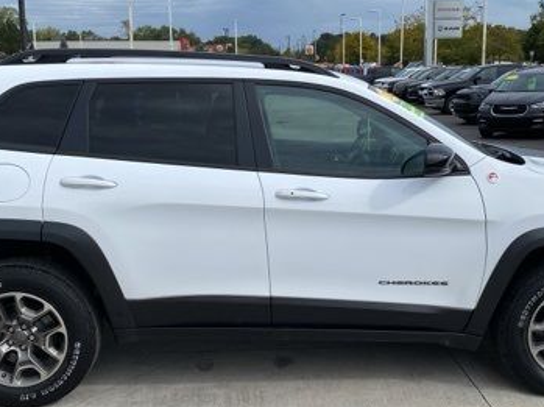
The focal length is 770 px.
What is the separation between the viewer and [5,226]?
12.2ft

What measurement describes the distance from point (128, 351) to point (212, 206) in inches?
56.1

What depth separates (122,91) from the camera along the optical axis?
12.8ft

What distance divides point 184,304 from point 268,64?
1362 mm

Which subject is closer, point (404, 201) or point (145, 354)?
point (404, 201)

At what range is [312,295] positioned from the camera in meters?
3.82

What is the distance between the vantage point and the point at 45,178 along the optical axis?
3.76 meters

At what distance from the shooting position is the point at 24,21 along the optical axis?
1714 cm

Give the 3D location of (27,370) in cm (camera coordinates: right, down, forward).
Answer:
(-123, 84, 387)

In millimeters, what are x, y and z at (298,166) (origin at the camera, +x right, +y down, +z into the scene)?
(133, -187, 3832)

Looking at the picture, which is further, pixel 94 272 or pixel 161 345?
pixel 161 345

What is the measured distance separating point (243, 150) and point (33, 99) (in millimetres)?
1096

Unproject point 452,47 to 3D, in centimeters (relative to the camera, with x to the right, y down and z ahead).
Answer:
(1658, -1428, 7014)

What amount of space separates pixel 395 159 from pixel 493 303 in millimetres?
881

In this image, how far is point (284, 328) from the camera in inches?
153

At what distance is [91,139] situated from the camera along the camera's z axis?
385 centimetres

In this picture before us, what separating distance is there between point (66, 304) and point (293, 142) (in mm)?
1382

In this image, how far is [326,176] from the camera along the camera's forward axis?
379cm

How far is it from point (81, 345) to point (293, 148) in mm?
1441

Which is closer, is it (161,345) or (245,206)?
(245,206)

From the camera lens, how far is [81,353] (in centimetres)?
383
